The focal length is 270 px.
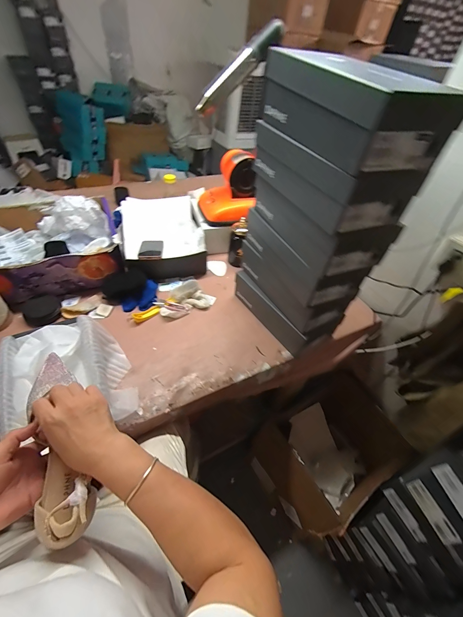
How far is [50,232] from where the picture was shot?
858 mm

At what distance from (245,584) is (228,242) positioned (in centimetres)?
86.6

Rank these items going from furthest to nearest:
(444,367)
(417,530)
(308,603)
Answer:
(308,603) → (444,367) → (417,530)

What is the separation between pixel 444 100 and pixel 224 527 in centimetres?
59.4

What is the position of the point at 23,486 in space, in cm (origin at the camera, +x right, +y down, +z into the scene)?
(-26.3, 22.6, 34.3)

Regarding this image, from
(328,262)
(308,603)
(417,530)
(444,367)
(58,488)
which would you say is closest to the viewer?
(58,488)

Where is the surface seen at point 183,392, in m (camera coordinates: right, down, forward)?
(-0.114, 0.199, 0.641)

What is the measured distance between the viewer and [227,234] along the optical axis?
950 mm

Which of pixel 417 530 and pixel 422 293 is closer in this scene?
pixel 417 530

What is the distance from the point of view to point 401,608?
0.655 meters

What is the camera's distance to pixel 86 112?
2229 millimetres

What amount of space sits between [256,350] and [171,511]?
1.542 feet

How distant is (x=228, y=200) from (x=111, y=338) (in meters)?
0.596

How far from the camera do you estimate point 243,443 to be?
3.634 ft

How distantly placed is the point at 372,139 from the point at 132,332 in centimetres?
67.4

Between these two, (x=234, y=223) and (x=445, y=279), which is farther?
(x=234, y=223)

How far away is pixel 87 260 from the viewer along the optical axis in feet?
2.463

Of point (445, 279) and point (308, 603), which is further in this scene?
point (308, 603)

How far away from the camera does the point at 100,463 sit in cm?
32.4

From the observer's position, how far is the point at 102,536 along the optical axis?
0.367 metres

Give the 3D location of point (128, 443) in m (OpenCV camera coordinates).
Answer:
(-0.130, 0.171, 0.344)

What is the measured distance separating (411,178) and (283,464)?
2.734 feet

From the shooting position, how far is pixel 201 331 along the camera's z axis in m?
0.775
